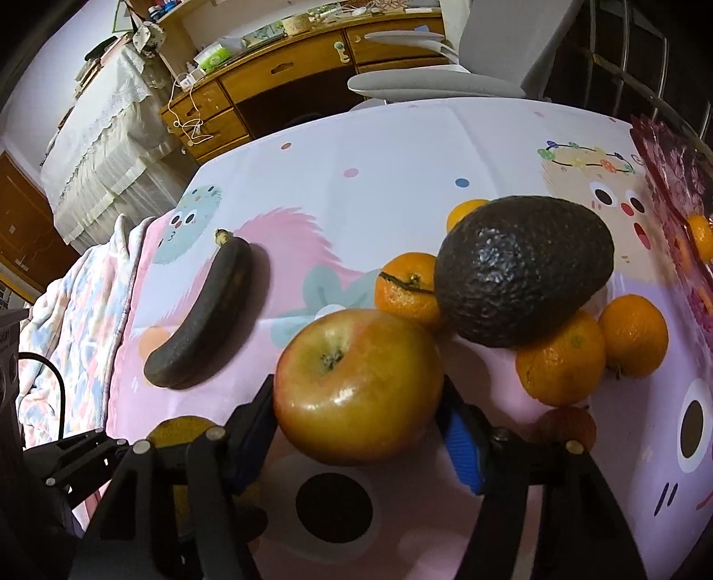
Report the depth value at the red-yellow apple seen at (x=356, y=383). Tell me briefly. Answer: Estimated at 7.8cm.
Less than 5cm between the lens and the dark bumpy avocado seen at (x=526, y=267)? Write 1 for yes and 0 for no. Answer: 0
By how much does the camera's distance to the point at (x=423, y=443) exceed its distance to the small reddish fruit seen at (x=568, y=425)? Answer in a sentence. Answer: My estimate is 3.7cm.
